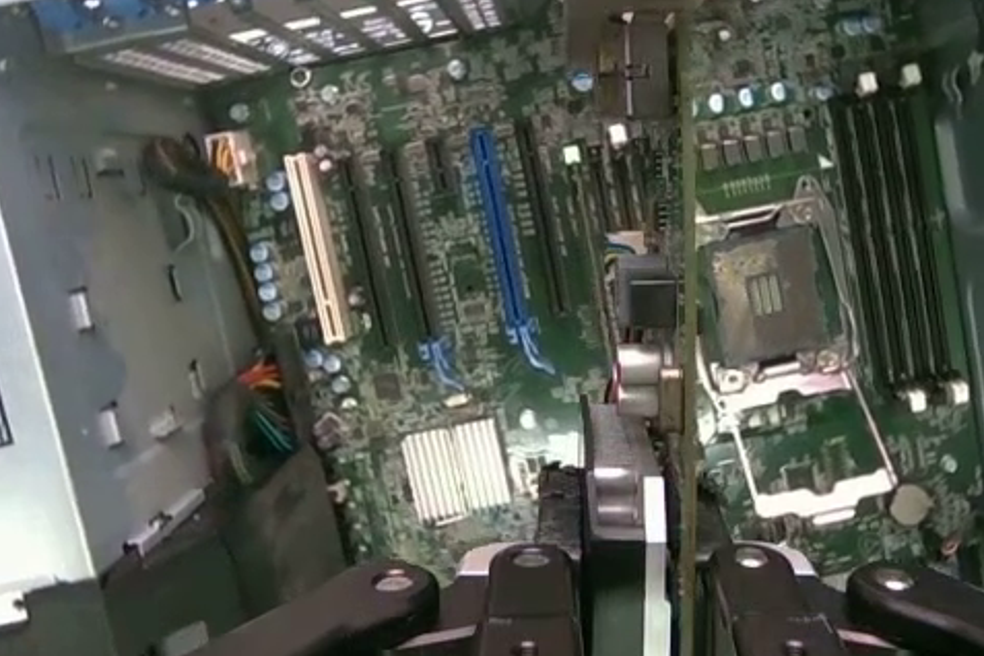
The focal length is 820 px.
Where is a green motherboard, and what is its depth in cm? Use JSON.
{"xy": [485, 197], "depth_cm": 36.4}
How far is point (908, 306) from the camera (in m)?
0.38
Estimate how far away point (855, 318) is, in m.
0.38
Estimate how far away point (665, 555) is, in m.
0.12
